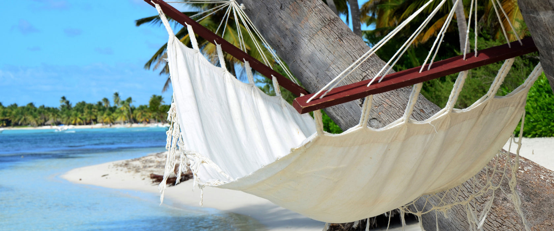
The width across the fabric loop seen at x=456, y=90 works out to 0.03 meters.
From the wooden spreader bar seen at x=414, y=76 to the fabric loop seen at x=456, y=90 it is 0.19 meters.
